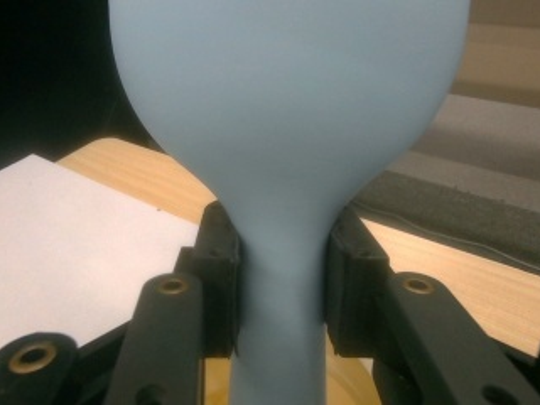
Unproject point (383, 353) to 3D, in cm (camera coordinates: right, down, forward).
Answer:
(2.3, 3.1, 7.6)

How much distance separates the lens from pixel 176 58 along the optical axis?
66 millimetres

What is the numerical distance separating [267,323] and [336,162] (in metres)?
0.041

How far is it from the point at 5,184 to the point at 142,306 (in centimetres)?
39.7

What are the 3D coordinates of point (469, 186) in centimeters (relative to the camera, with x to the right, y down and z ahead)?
(81.3, -6.6, 155.8)

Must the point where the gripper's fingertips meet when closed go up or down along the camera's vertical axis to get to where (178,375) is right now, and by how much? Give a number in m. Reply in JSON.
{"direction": "down", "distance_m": 0.017}

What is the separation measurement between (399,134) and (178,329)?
56 millimetres

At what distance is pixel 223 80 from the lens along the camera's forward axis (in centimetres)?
6.7

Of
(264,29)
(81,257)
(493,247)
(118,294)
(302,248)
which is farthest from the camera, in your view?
(493,247)

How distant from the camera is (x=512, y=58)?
4.298 ft

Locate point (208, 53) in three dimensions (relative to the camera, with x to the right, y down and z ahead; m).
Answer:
(-0.011, -0.027, 0.065)

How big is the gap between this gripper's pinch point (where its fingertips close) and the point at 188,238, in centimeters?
20.3

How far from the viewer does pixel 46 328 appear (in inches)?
9.31

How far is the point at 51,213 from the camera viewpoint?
13.01 inches

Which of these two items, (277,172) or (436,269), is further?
(436,269)

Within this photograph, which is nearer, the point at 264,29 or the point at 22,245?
the point at 264,29

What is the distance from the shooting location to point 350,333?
0.081 meters

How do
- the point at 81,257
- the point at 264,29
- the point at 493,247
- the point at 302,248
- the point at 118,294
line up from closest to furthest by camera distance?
1. the point at 264,29
2. the point at 302,248
3. the point at 118,294
4. the point at 81,257
5. the point at 493,247

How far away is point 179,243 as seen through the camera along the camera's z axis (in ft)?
0.977

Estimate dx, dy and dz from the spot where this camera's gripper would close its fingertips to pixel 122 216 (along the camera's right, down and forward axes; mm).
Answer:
(-135, 7, 213)

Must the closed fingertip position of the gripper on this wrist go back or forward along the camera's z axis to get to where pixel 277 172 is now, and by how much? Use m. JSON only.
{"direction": "back", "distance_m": 0.036}

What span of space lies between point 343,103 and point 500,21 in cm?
153.3

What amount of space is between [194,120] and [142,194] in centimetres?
32.8

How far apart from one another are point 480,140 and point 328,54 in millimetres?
2066

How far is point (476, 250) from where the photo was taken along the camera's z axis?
1318 mm

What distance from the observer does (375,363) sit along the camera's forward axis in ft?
0.263

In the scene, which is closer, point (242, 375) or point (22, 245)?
point (242, 375)
